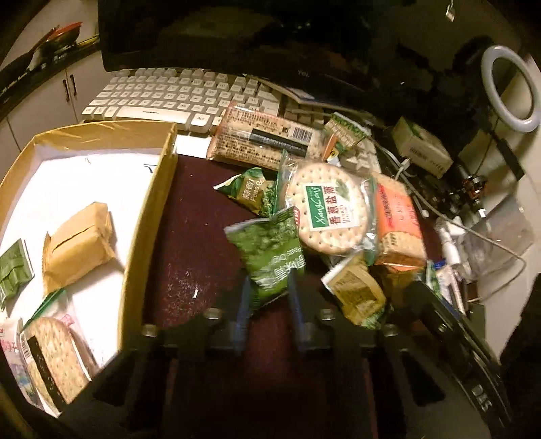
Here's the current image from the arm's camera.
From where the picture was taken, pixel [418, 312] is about 101 mm away.
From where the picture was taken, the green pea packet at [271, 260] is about 116 mm away.
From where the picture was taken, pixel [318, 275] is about 159 mm away.
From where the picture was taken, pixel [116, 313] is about 103 mm away.
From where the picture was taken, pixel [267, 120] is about 188 mm away.
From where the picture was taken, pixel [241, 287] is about 101 mm away.
